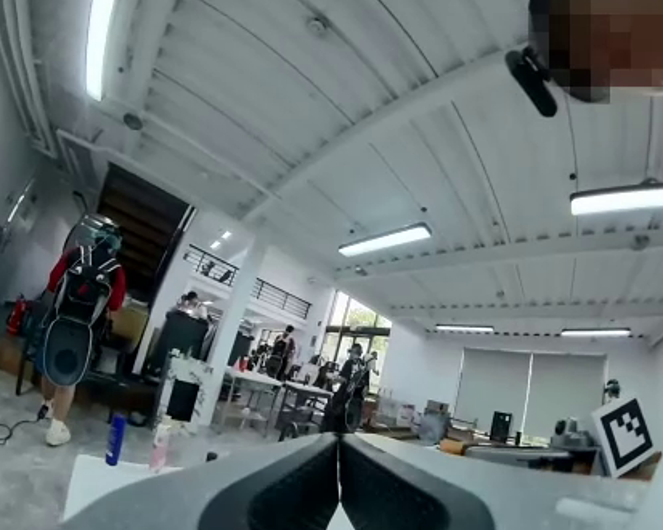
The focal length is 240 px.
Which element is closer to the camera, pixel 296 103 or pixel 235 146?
pixel 296 103

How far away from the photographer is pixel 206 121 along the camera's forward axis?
215.6cm

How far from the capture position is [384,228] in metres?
3.047

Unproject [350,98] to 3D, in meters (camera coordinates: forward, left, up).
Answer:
(1.728, -0.136, 1.265)

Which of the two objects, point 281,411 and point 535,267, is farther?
point 281,411

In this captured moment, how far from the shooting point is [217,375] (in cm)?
269.3

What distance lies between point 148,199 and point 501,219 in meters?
4.482

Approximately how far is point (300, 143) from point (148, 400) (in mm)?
3221

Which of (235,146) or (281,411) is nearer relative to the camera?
(235,146)

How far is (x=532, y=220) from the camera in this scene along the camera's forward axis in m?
2.089

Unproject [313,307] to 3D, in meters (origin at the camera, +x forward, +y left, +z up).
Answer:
(5.206, 0.387, -0.914)

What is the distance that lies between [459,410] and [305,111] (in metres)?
6.924

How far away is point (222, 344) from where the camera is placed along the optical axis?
283.7 cm

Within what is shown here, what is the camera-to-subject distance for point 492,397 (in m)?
4.762

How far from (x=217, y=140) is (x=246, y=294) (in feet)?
6.339

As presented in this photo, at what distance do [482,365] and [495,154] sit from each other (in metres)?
5.640

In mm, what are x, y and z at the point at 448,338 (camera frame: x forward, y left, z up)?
(5812, -3118, -1845)

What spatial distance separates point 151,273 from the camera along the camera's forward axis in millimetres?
3830

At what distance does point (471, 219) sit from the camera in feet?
7.928

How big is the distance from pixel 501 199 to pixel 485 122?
831 millimetres

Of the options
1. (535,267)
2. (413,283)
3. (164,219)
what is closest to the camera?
(535,267)

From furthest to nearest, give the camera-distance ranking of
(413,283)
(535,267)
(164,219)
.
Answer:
(413,283), (164,219), (535,267)

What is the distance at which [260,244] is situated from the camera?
11.677 feet
